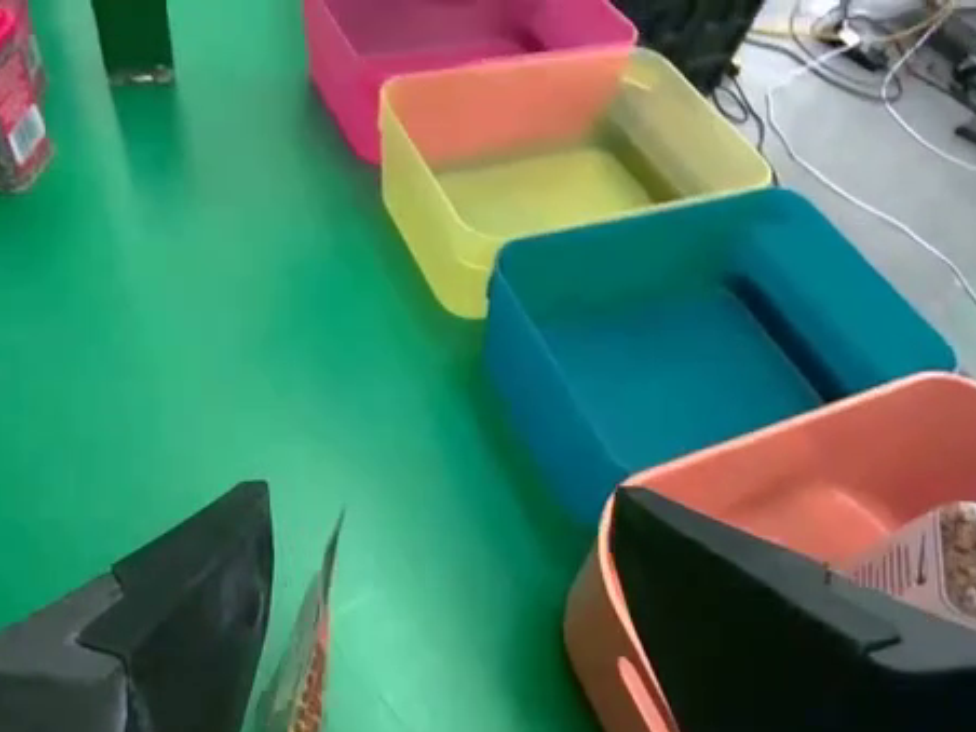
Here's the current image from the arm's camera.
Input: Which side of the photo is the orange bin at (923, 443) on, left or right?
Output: right
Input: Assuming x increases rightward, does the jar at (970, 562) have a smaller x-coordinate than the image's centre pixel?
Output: no
